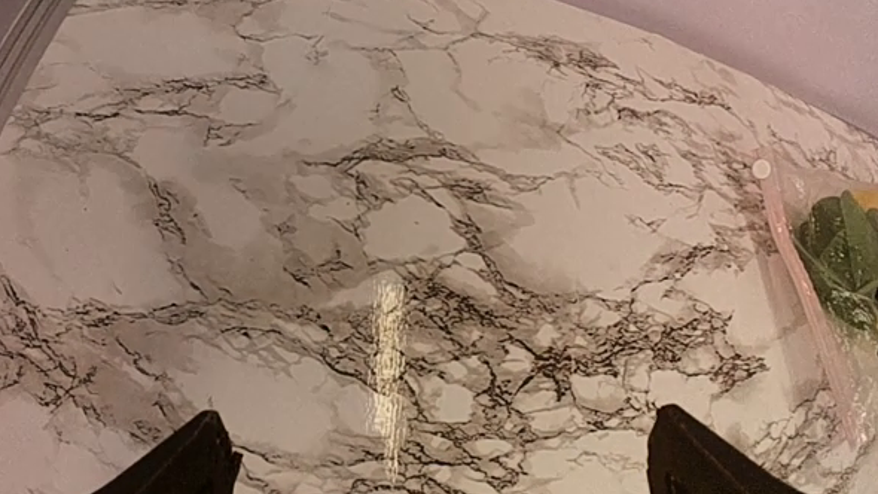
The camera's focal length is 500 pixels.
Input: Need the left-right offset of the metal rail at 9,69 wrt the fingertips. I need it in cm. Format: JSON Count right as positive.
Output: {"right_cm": -29.8}
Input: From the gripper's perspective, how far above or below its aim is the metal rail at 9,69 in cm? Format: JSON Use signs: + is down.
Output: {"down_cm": -5.2}
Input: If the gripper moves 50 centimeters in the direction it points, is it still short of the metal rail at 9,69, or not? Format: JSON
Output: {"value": false}
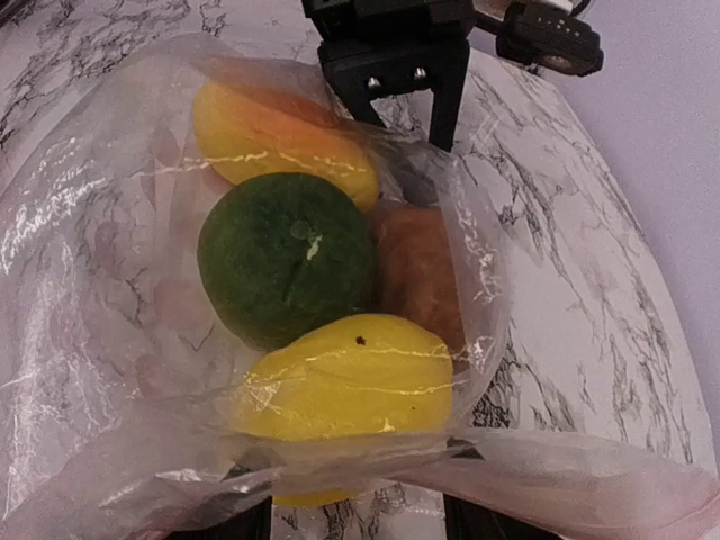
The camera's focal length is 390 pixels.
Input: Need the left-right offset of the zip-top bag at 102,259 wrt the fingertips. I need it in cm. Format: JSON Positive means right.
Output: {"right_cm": -12.0}
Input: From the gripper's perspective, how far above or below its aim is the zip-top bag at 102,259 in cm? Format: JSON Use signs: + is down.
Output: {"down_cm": -2.0}
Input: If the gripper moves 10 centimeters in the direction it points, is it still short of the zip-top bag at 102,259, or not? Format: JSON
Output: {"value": false}
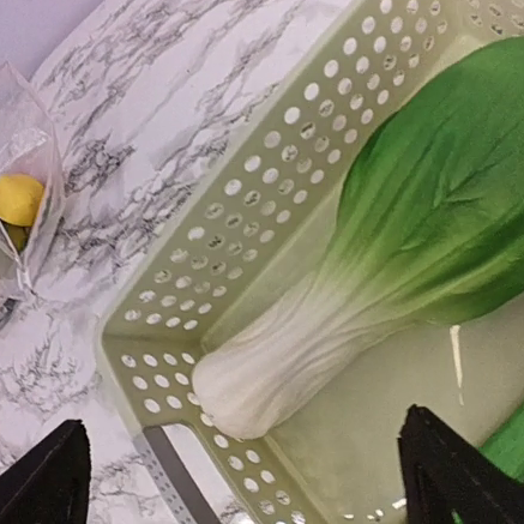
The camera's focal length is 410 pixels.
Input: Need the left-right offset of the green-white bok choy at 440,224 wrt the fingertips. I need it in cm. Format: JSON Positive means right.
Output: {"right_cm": 7.4}
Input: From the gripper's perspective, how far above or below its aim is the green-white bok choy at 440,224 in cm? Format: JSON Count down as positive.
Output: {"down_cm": -2.8}
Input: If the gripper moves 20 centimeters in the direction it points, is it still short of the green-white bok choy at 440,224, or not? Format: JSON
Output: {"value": false}
